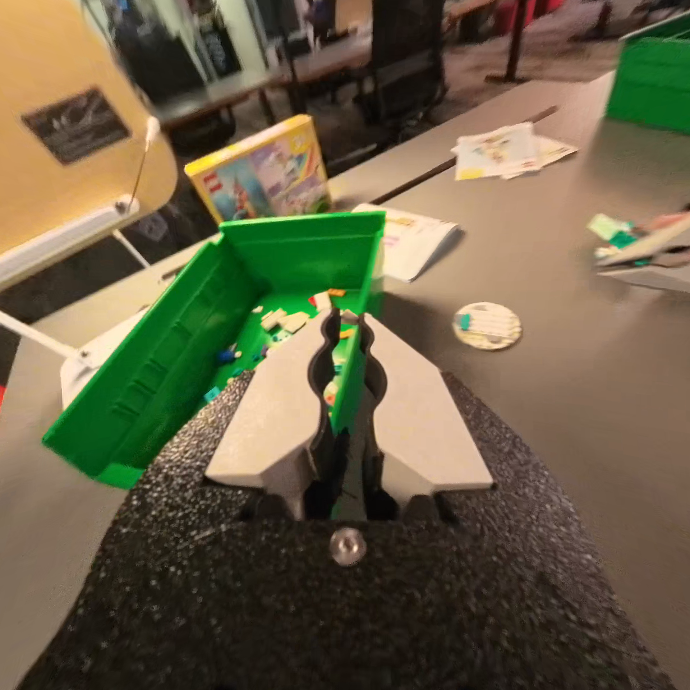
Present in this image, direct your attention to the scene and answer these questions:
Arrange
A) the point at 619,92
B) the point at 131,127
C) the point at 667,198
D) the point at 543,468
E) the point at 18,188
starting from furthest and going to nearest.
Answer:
the point at 619,92
the point at 667,198
the point at 131,127
the point at 18,188
the point at 543,468

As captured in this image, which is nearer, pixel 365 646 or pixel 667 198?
pixel 365 646

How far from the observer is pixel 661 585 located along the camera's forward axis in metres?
0.17

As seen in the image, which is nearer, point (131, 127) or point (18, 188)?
point (18, 188)

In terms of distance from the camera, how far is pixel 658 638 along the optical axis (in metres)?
0.16

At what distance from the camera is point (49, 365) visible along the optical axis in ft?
1.41

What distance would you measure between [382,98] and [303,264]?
79.99 inches

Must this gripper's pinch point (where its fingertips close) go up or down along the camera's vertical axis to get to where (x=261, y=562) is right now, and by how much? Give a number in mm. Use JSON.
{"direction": "down", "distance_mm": 51}

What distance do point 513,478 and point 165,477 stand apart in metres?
0.08

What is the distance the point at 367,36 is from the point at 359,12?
16.4 centimetres

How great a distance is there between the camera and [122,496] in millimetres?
282

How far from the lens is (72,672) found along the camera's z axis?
39 mm

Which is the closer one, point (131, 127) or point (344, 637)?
point (344, 637)

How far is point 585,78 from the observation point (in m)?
2.48

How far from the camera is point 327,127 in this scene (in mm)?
3219

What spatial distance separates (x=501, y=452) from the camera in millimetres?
70

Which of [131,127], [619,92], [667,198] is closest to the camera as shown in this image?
[131,127]

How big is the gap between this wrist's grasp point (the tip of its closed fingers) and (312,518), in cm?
14.7

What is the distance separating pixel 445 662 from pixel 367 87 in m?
2.47

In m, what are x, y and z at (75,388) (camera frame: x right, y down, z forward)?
(-0.351, 0.056, 0.377)

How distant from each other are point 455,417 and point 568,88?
92.5 cm

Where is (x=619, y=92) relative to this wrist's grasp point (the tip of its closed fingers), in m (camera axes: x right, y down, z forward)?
(0.466, -0.415, 0.341)

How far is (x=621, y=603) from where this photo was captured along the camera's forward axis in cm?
17.3

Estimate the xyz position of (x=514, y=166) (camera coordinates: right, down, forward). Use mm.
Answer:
(284, -297, 483)

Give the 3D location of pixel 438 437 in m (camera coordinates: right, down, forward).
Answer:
(0.024, 0.023, 0.074)

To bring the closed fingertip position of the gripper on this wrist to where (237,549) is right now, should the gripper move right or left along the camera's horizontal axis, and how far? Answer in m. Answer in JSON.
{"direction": "left", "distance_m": 0.018}

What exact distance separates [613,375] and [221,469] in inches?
12.67
